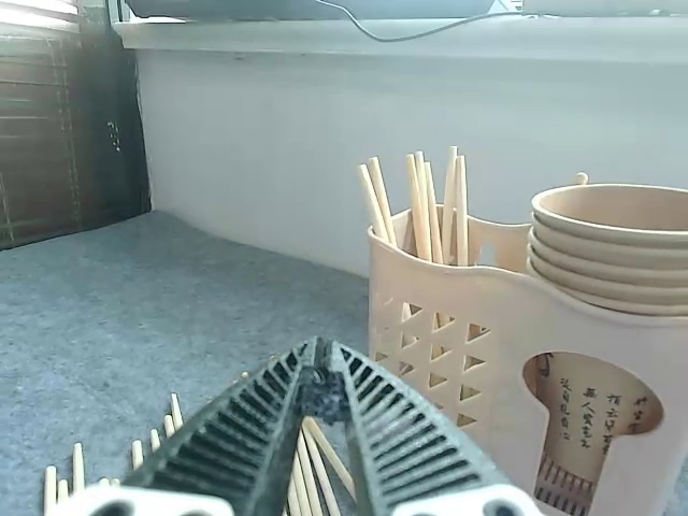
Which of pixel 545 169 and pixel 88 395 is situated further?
pixel 545 169

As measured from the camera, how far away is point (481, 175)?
0.472m

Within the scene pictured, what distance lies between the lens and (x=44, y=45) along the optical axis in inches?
24.56

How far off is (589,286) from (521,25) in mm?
303

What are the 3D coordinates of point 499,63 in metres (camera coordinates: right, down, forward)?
(0.127, -0.174, 0.434)

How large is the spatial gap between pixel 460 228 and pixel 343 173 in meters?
0.311

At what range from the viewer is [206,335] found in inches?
17.14

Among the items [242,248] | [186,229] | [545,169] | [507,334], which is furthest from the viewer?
[186,229]

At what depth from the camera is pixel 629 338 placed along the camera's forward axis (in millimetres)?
168

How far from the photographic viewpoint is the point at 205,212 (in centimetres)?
70.2

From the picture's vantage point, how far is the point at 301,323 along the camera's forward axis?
18.25 inches

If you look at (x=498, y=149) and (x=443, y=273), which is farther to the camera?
(x=498, y=149)

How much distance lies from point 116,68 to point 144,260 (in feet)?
0.988

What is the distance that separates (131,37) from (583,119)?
1.926 ft

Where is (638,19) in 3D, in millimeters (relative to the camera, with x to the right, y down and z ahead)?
(203, -172, 349)

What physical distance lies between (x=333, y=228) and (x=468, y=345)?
0.392m

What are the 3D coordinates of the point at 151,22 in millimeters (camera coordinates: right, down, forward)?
(-267, -307, 631)

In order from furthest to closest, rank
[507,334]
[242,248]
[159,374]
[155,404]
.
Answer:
[242,248], [159,374], [155,404], [507,334]

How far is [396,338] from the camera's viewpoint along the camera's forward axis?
23.1cm

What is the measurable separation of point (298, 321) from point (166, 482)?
0.387 m

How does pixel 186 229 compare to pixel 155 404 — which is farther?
pixel 186 229

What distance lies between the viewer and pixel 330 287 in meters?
0.542

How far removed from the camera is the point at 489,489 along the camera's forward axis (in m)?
0.077
